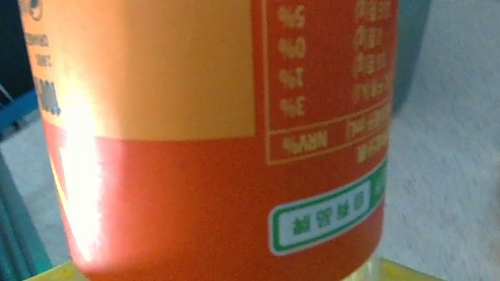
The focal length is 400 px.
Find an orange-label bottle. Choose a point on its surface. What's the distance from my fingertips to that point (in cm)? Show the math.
Where the fingertips would meet: pixel (232, 278), depth: about 9.3 cm
Orange-label bottle: pixel (209, 21), depth: about 4.9 cm
Ahead = object depth - fingertip depth = 4.9 - 9.3 = -4.4 cm
Right of the fingertips: about -0.3 cm
Down from the fingertips: about -4.8 cm
Straight-line distance = sqrt(ahead^2 + right^2 + down^2) = sqrt((-4.4)^2 + (-0.3)^2 + (-4.8)^2) = 6.5 cm
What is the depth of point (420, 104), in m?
0.486
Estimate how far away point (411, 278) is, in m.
0.077
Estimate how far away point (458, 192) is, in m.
0.402
